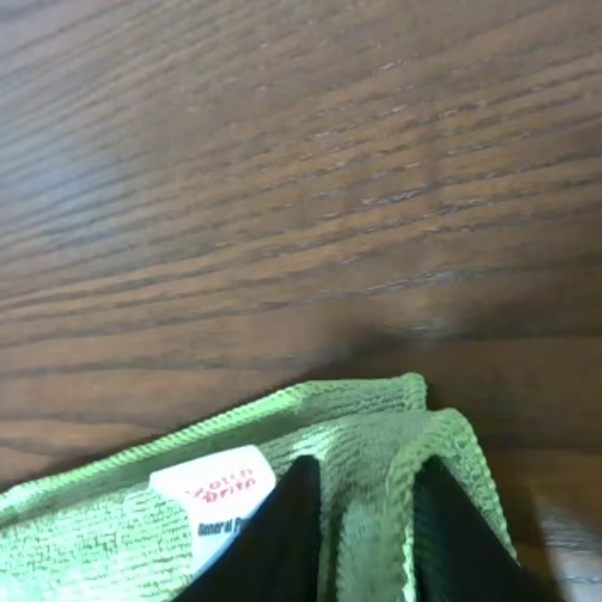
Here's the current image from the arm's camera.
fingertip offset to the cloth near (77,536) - 0.084 metres left, 0.061 metres down, 0.044 metres forward
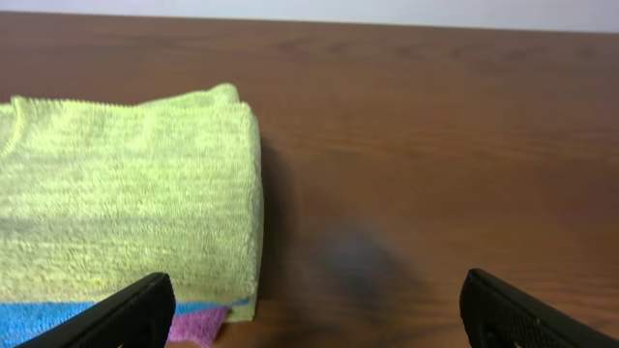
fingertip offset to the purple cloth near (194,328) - 0.077 metres left, 0.110 metres down, 0.070 metres forward
